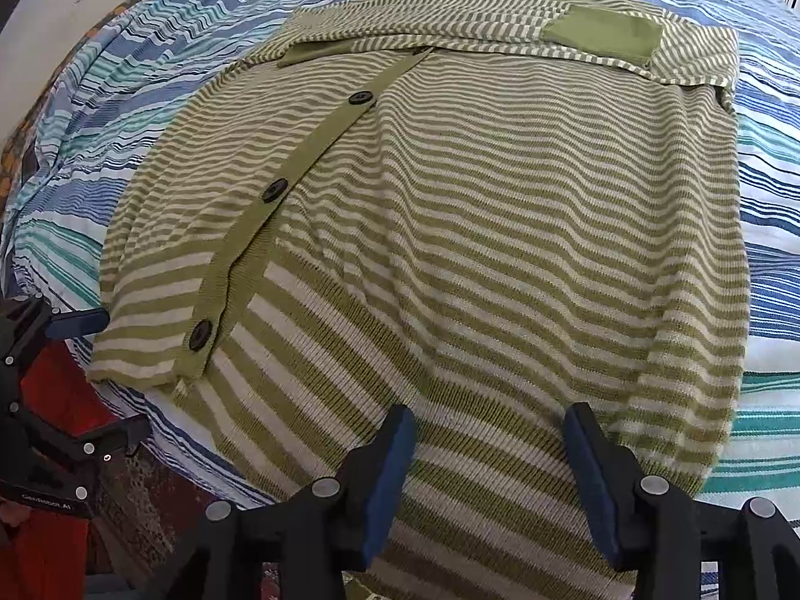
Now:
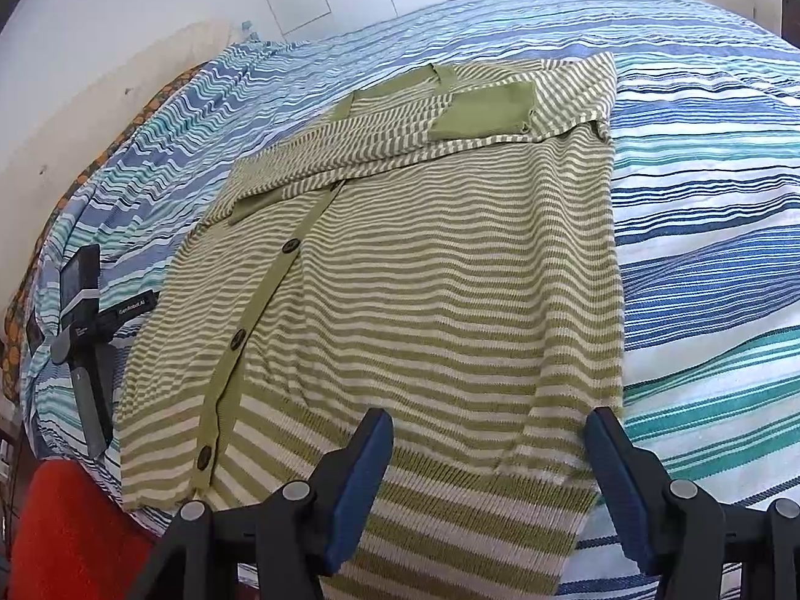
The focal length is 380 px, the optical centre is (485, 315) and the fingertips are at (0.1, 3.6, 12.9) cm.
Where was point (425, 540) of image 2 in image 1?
[510, 509]
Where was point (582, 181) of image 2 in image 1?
[708, 141]
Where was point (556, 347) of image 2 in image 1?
[679, 312]
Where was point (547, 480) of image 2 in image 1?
[655, 461]
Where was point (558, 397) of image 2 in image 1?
[676, 370]
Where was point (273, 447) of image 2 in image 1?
[304, 341]
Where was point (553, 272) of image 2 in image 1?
[686, 228]
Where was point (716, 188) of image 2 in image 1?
out of view
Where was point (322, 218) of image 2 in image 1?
[404, 78]
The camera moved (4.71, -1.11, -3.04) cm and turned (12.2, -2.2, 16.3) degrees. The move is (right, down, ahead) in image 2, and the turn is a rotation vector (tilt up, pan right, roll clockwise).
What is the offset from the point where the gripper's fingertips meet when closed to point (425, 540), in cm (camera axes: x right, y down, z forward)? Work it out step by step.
Match in image 1: (510, 509)
Lens distortion: too large to triangulate
Depth ≈ 11.3 cm
Right of the camera ≈ -2.1 cm
Down from the camera ≈ 7.7 cm
From the fingertips = (right, down, depth) − fingertips = (-2.1, 7.7, 11.3) − (0.1, 3.6, 12.9) = (-2.2, 4.1, -1.6) cm
If I closed now, would that point be between the fingertips? no
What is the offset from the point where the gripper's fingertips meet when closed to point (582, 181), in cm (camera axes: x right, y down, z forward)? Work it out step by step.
Match in image 1: (708, 141)
Lens distortion: too large to triangulate
Depth ≈ 21.8 cm
Right of the camera ≈ 6.0 cm
Down from the camera ≈ -8.3 cm
From the fingertips = (right, down, depth) − fingertips = (6.0, -8.3, 21.8) − (0.1, 3.6, 12.9) = (5.9, -11.9, 8.9) cm
If I closed now, would that point be between the fingertips? no
